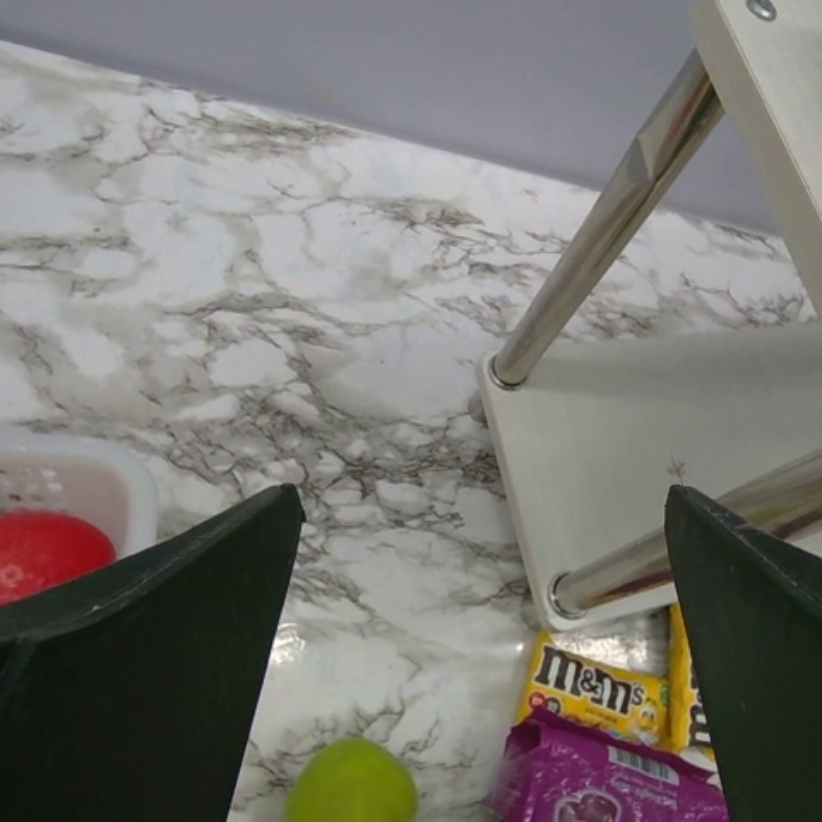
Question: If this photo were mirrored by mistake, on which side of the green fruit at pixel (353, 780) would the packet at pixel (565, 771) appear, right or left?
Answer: left

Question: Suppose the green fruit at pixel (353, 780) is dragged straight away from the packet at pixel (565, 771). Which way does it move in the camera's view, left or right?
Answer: left

